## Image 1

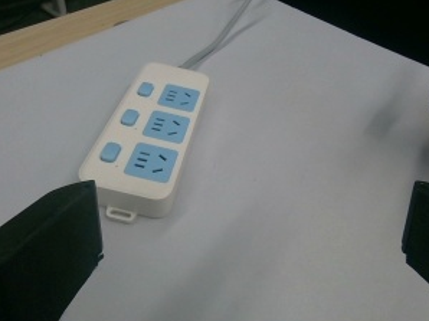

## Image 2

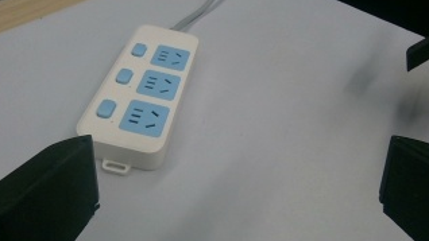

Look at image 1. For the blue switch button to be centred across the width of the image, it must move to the right.
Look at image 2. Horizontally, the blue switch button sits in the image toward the left.
